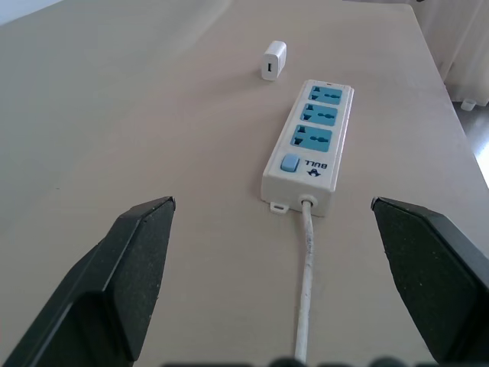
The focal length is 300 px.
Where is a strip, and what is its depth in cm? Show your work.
Pixel: (308, 144)
Opposite edges: (279, 137), (342, 153)
Size in the image = sqrt((342 - 279)**2 + (153 - 137)**2) = 65 px
Real size ~ 5.7 cm
Depth = focal length * real size / size in the image = 300 * 5.7 / 65 = 26.3 cm
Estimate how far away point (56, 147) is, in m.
0.31
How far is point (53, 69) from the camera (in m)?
0.42
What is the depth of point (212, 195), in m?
0.27
